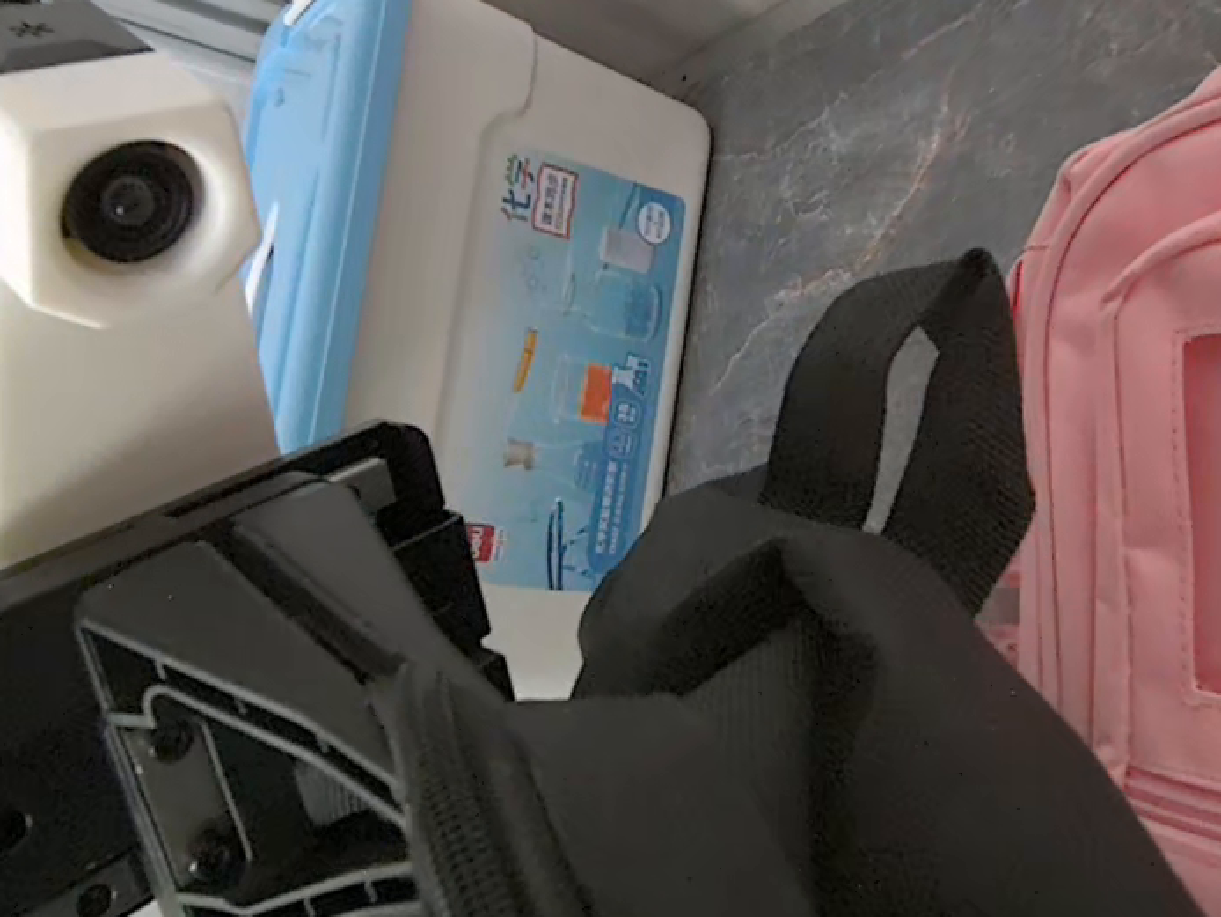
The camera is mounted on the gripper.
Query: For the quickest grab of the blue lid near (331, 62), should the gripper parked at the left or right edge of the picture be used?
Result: left
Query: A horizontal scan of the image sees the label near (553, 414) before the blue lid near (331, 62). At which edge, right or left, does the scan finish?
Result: left
